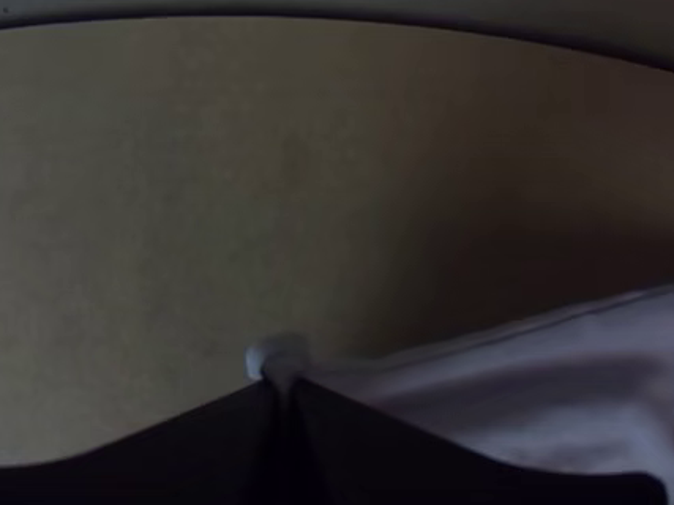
In the depth comparison of the spot at (152,246) and the spot at (621,191), the closer one is the spot at (152,246).
Of the spot at (496,433) and the spot at (602,180), the one nearer the lens is the spot at (496,433).
Measured in 3D, the distance from the spot at (621,191) to the spot at (496,433) is 13.1 cm.
The range from the camera to the spot at (166,196) is 19.8 cm.
Going straight from the spot at (188,59) to the spot at (152,246) covers 8.3 cm.
The spot at (493,74) has a depth from the camera of 22.6 cm.
The distance of the spot at (602,180) from the spot at (493,74) is about 6.7 cm.
